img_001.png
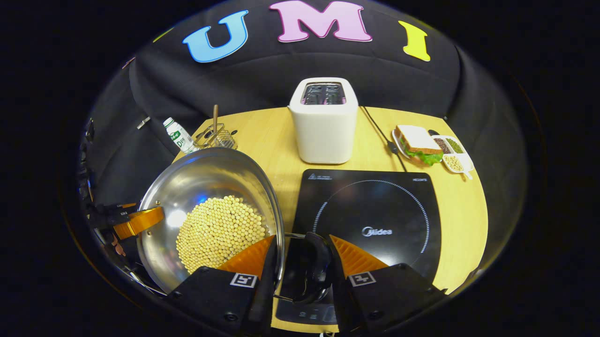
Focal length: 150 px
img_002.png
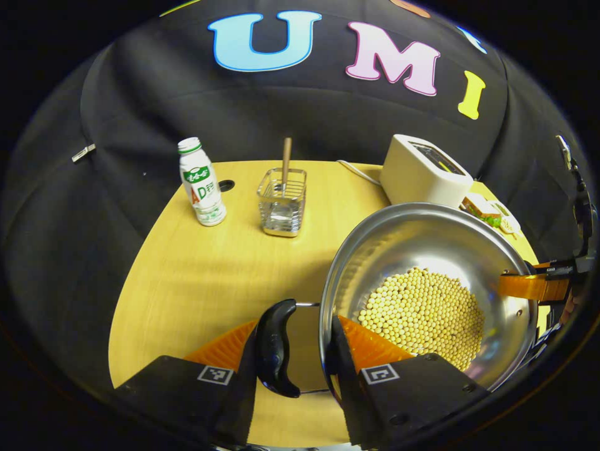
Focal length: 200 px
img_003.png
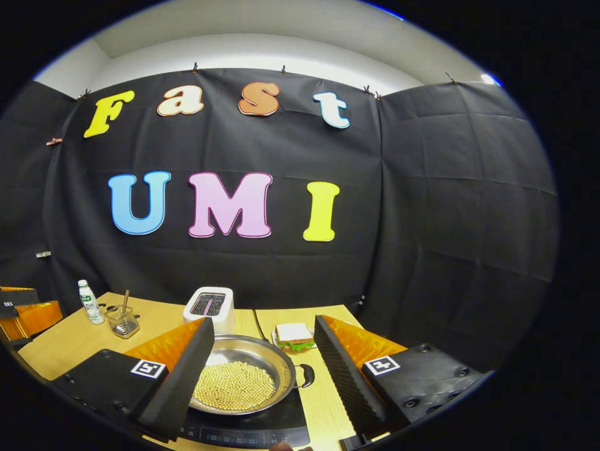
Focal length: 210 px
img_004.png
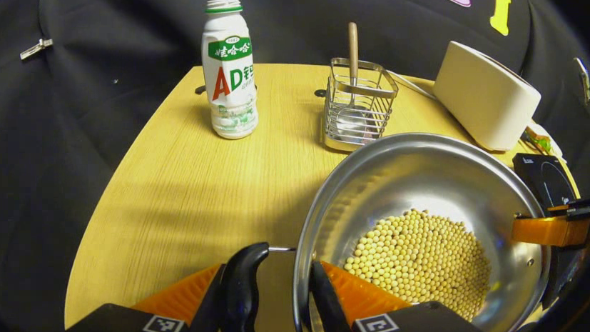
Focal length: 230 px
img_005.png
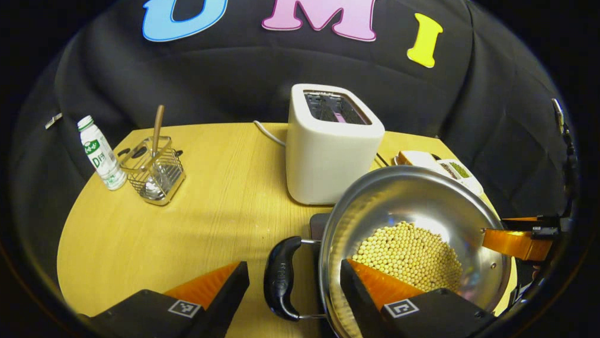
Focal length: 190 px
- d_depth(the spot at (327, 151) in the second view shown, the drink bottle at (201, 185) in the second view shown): 0.359 meters
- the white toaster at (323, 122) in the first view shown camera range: 0.252 meters
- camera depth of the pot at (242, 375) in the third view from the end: 0.318 meters
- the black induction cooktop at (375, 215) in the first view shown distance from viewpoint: 0.219 meters
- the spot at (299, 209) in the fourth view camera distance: 0.218 meters
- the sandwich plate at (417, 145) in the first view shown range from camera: 0.291 meters
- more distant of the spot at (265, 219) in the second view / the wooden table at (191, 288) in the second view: The spot at (265, 219) in the second view
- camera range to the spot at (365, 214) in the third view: 1.064 meters
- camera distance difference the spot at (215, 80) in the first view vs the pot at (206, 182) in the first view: 0.299 meters
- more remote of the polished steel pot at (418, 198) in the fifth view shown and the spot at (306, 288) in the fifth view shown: The polished steel pot at (418, 198) in the fifth view shown
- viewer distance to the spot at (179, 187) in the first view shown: 0.202 meters
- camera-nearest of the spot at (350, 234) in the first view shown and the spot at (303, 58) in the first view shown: The spot at (350, 234) in the first view shown
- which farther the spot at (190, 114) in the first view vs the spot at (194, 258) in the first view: The spot at (190, 114) in the first view
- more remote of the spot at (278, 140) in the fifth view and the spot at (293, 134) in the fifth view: The spot at (278, 140) in the fifth view
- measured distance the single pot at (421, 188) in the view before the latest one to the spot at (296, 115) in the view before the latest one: 0.215 meters
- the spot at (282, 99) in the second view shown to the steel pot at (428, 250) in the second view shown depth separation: 0.287 meters
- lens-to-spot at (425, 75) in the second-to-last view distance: 0.606 meters
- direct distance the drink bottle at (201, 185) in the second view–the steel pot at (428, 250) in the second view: 0.371 meters
